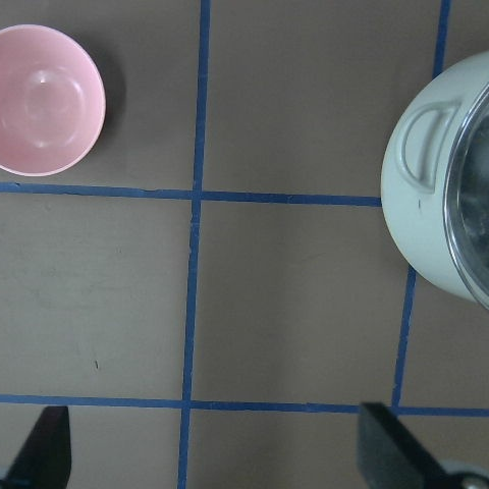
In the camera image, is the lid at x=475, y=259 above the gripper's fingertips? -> yes
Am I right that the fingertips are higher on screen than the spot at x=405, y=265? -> no
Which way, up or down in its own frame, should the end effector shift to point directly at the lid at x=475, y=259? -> up
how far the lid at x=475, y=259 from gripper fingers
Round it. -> around 13 in
